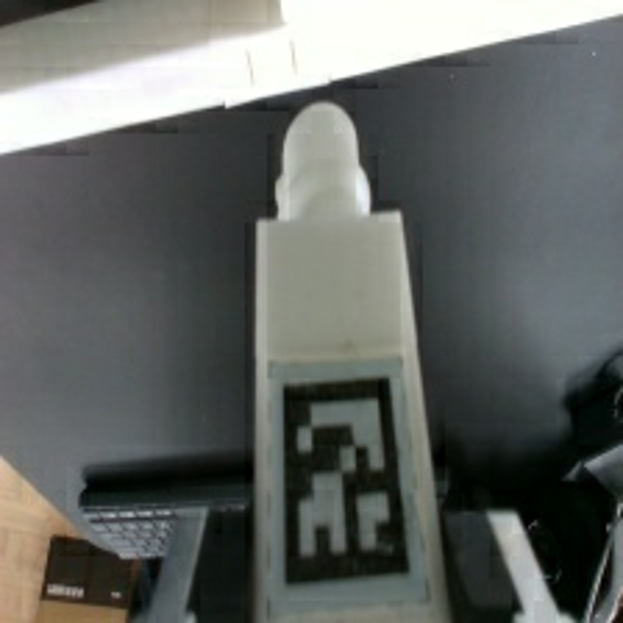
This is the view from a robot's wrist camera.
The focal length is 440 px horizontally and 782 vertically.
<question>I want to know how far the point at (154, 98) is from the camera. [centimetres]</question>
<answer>20.5</answer>
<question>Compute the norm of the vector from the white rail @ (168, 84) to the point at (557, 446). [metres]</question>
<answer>0.474</answer>
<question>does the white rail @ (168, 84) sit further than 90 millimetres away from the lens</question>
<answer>Yes.</answer>
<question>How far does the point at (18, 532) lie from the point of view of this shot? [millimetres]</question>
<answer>2793</answer>
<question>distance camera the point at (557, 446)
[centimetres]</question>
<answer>49.8</answer>
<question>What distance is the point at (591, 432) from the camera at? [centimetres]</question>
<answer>44.1</answer>
